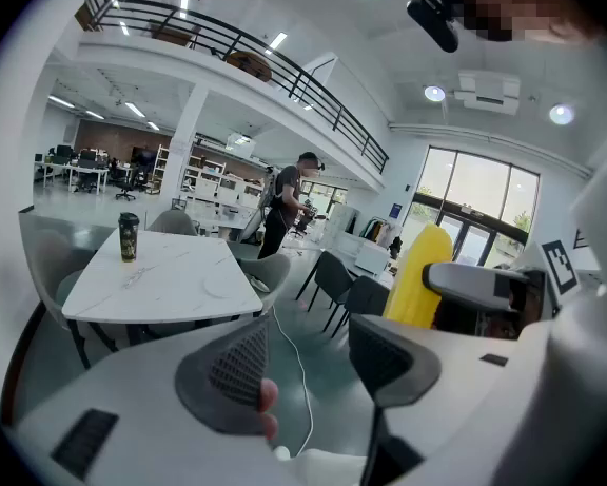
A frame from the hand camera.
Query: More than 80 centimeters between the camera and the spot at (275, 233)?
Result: yes
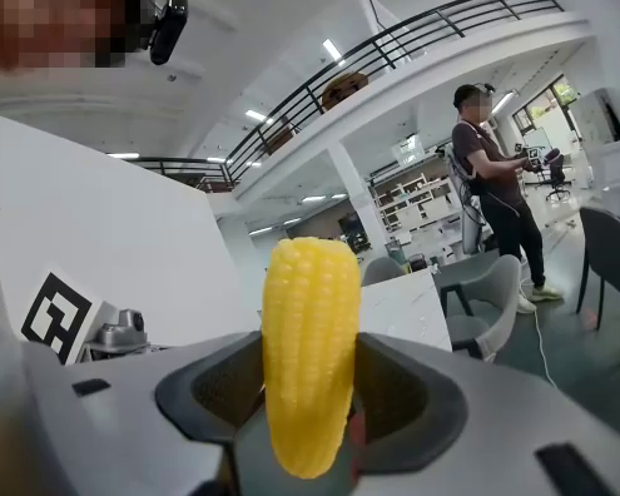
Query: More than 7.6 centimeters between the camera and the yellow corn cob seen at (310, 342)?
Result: yes
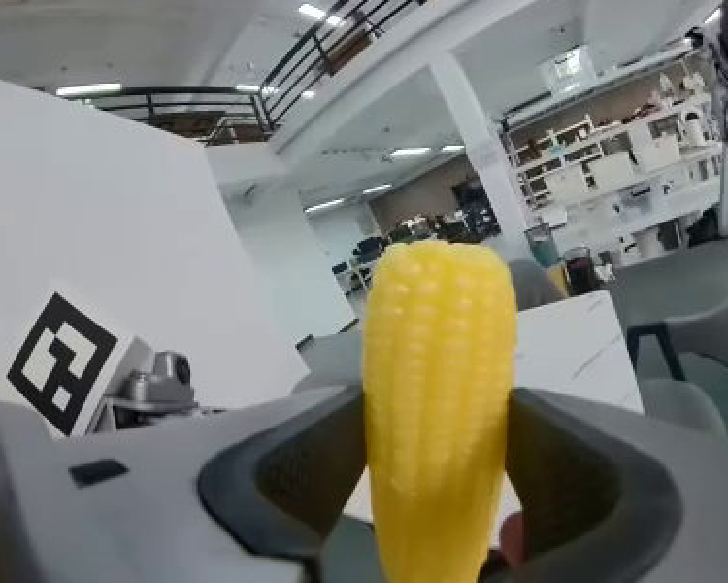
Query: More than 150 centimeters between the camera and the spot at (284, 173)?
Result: yes
